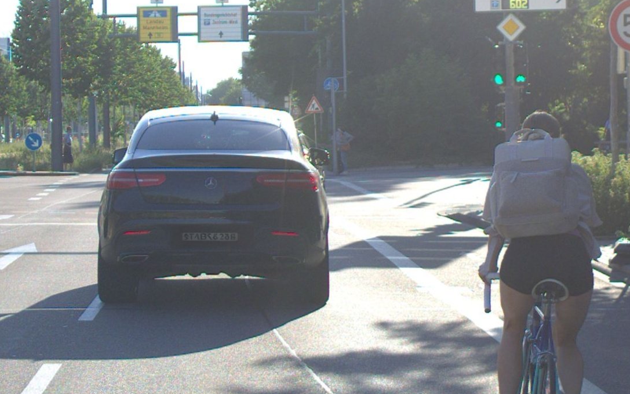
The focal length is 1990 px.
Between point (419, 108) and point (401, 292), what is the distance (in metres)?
55.8

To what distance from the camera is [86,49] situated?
75.1m

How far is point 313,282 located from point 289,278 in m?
0.30

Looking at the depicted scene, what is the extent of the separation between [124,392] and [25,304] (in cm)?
582

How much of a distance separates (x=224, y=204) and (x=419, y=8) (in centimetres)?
6376

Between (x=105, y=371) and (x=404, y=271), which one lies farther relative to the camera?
(x=404, y=271)

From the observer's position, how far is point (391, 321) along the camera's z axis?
16.0 metres

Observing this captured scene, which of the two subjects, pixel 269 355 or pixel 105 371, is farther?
pixel 269 355

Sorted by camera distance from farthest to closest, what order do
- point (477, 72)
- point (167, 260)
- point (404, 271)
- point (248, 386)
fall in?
point (477, 72) → point (404, 271) → point (167, 260) → point (248, 386)

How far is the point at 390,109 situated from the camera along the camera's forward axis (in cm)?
7569

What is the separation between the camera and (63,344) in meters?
14.2

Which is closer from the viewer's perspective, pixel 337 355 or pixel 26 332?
pixel 337 355

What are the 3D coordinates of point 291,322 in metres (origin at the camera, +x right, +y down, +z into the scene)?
(-0.19, 0.99, 15.79)

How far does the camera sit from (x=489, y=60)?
79.2m

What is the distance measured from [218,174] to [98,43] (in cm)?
6004

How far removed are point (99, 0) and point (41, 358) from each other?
210ft

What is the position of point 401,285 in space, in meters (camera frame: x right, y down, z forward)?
(0.87, 0.87, 19.89)

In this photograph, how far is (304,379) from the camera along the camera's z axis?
12.3 meters

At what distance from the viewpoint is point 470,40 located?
7719cm

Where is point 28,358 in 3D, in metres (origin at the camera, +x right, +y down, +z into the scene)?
(-1.92, 1.07, 13.27)

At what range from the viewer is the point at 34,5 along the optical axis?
249 ft

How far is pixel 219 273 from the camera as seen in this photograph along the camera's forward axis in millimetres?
16701

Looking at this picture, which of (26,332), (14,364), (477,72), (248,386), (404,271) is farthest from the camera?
(477,72)
